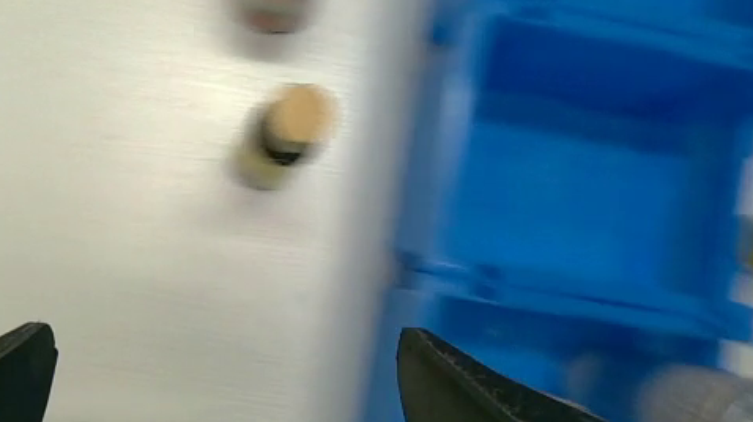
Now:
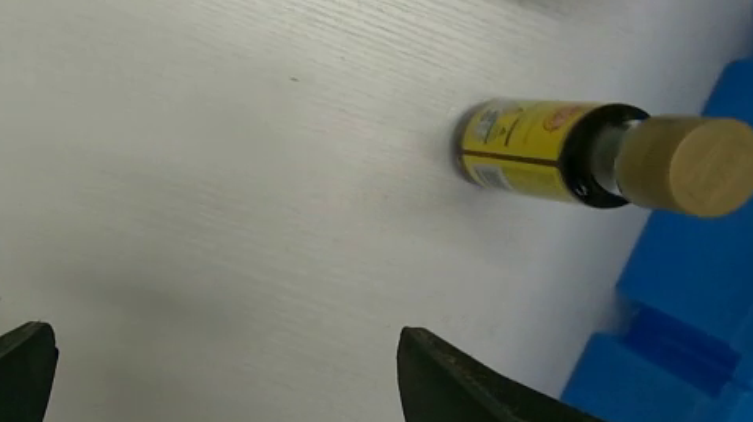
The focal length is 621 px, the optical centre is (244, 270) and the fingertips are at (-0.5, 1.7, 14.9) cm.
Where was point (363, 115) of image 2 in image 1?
[165, 154]
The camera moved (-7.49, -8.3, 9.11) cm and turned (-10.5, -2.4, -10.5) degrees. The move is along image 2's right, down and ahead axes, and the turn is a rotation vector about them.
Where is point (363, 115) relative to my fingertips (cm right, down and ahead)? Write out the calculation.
In image 1: (165, 154)
Lens distortion: small
With the camera's turn undone = (165, 154) rotated by (10.5, 2.4, 10.5) degrees = (222, 21)
Shift in x = 222 - 363 = -141 px
Pixels from centre = 222 - 244 = -22 px
Depth = (focal length · move right - pixels from centre · move ahead) / shift = (621 · (-7.49) - (-22) · 9.11) / (-141) = (-4651.29 - (-200.42)) / (-141) = -4450.87 / (-141) = 31.6 cm
Right of the camera = (x - centre x) · depth / focal length = (363 - 244) · 31.6 / 621 = 6.1 cm
Down from the camera = (y - centre y) · depth / focal length = (115 - 270) · 31.6 / 621 = -7.9 cm
Offset = (right, down, depth) - fingertips = (6.1, -7.9, 31.6) - (-0.5, 1.7, 14.9) = (6.6, -9.6, 16.7) cm
Between the fingers? no
